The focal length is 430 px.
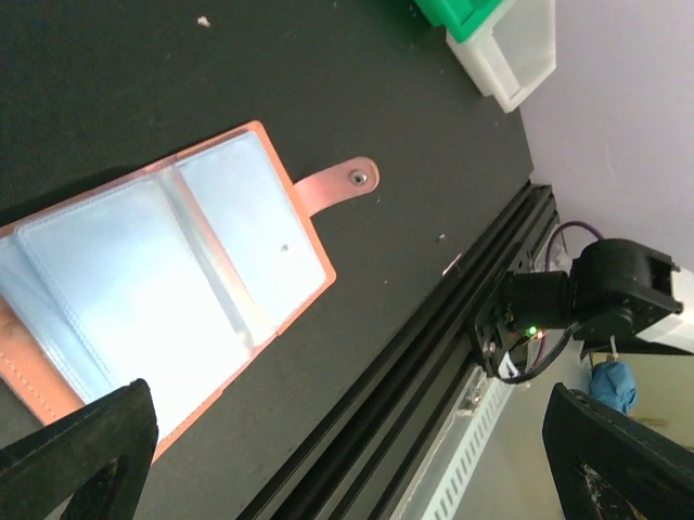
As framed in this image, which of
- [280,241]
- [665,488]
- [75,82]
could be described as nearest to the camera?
[665,488]

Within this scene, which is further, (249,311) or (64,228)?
(249,311)

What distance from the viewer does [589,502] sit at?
0.080 m

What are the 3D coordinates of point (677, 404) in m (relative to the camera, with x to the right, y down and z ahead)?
(2.394, 1.027, 3.066)

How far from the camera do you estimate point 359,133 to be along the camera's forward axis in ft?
1.004

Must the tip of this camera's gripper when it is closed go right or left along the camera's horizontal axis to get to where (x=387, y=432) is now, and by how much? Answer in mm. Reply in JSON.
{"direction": "right", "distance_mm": 27}

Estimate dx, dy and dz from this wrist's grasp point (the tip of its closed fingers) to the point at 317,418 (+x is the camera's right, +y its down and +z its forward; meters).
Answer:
(-0.019, 0.058, 0.155)

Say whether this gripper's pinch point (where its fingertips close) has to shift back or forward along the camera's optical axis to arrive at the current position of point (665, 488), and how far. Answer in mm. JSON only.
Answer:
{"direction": "back", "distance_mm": 36}

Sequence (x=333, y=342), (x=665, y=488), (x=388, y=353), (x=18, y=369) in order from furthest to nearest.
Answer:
(x=388, y=353)
(x=333, y=342)
(x=18, y=369)
(x=665, y=488)

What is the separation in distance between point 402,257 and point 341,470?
0.160 m

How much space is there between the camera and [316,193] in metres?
0.255

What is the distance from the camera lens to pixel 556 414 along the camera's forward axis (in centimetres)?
9.0

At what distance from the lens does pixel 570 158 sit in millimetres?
657

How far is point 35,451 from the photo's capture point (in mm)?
62

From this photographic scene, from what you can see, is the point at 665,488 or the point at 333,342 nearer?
the point at 665,488

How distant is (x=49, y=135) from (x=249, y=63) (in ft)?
0.379

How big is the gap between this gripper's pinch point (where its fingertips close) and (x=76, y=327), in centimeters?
11.1

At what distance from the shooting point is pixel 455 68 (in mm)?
448

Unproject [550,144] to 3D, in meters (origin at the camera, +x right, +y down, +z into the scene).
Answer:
(0.317, -0.187, 0.663)

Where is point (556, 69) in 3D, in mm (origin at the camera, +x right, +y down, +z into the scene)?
(304, -283, 615)

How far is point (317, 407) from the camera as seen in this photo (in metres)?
0.251

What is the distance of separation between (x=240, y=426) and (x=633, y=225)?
68.3cm

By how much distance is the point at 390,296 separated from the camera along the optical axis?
0.318 metres

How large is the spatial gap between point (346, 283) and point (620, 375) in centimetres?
70.5

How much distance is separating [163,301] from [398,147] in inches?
9.21

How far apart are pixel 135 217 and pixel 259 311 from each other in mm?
75

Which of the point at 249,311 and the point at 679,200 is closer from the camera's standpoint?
the point at 249,311
